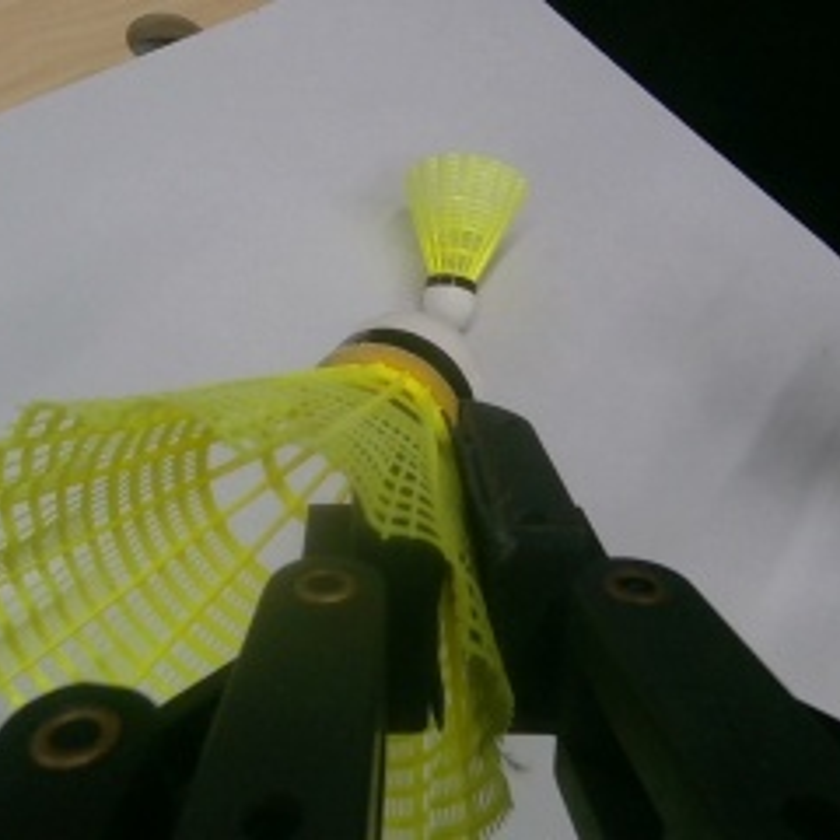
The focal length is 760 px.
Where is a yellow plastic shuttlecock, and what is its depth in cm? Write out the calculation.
Location: (467, 187)
Edges: (427, 275), (482, 154)
Size in pixels = √((482 - 427)² + (275 - 154)²) = 133 px
Real size ≈ 6.3 cm
Distance = focal length × real size / size in pixels = 760 × 6.3 / 133 = 36.0 cm
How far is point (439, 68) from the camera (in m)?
0.475
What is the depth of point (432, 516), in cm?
8.9
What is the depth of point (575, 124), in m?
0.489
